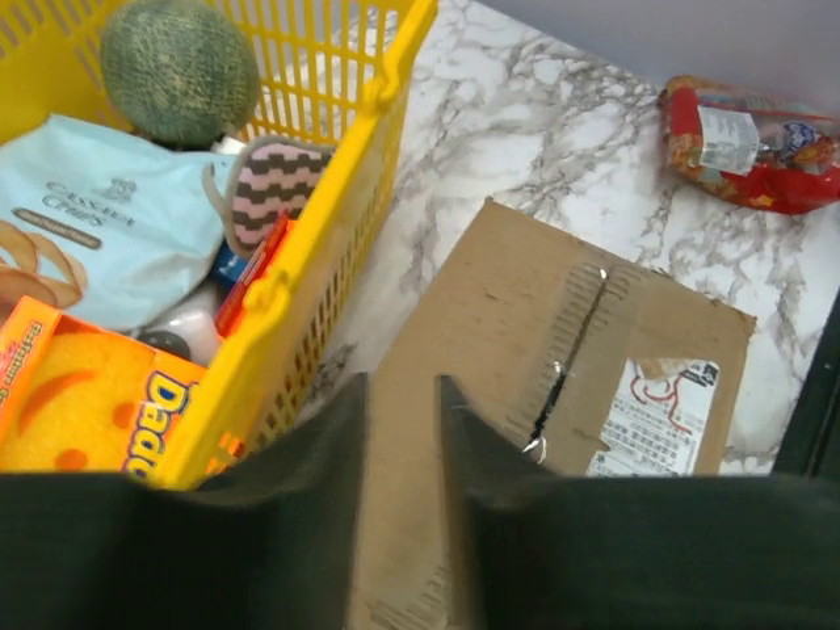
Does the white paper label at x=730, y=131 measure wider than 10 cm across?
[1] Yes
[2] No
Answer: [2] No
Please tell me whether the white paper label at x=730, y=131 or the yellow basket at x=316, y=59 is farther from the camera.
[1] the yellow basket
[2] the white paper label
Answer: [2] the white paper label
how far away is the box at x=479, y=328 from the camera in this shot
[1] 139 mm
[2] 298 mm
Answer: [2] 298 mm
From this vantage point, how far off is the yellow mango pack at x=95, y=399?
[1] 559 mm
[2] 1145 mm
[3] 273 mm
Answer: [3] 273 mm
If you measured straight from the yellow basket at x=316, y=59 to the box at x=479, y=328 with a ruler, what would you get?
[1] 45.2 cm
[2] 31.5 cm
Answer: [2] 31.5 cm
